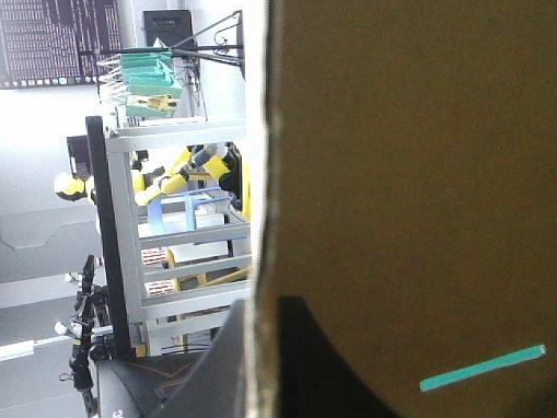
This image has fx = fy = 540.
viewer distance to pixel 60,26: 3.64 m
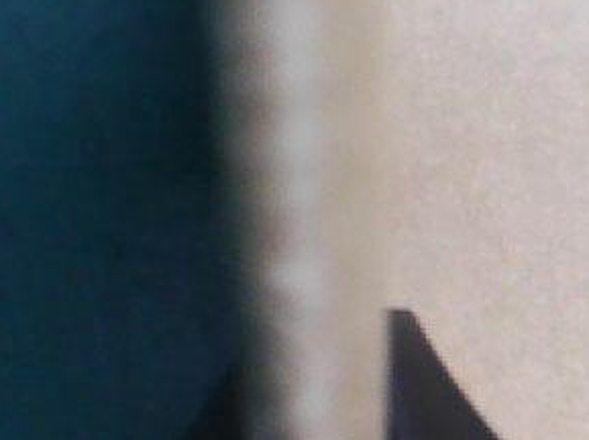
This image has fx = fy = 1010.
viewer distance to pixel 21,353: 0.18 m
